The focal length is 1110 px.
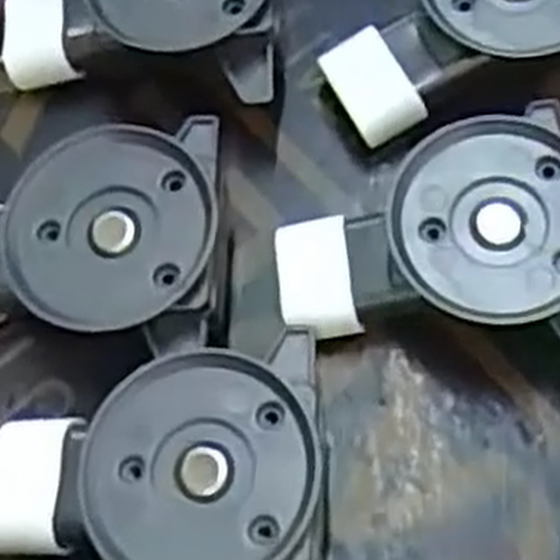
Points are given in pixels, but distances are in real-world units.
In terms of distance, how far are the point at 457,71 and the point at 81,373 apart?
0.104 metres

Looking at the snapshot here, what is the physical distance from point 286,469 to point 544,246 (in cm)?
6.4

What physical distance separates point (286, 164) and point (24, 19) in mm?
70

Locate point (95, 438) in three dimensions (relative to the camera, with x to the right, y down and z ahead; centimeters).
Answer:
(-3.3, 2.8, 20.3)

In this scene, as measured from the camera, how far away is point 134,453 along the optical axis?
0.204 metres

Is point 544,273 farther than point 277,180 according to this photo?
No

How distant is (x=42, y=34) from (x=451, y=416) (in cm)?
12.4

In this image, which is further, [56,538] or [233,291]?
[233,291]

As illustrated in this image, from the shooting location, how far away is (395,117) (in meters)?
0.241

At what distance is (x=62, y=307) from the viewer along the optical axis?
0.214 m

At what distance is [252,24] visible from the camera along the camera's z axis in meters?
0.234

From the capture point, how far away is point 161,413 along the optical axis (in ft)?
0.671

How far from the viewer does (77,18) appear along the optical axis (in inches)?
9.65

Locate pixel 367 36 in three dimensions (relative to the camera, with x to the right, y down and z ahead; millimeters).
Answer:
(20, -55, 245)

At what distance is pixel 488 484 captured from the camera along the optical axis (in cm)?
22.3

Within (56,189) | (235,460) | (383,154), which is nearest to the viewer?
(235,460)

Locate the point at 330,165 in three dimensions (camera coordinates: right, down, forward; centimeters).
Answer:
(1.2, -2.6, 25.3)

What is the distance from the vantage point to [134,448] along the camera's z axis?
0.669 feet

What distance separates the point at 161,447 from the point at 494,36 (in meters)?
0.109

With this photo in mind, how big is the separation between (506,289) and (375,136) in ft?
0.178

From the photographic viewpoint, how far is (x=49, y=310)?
214 millimetres

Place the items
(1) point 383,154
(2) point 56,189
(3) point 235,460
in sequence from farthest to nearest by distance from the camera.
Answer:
(1) point 383,154 > (2) point 56,189 > (3) point 235,460
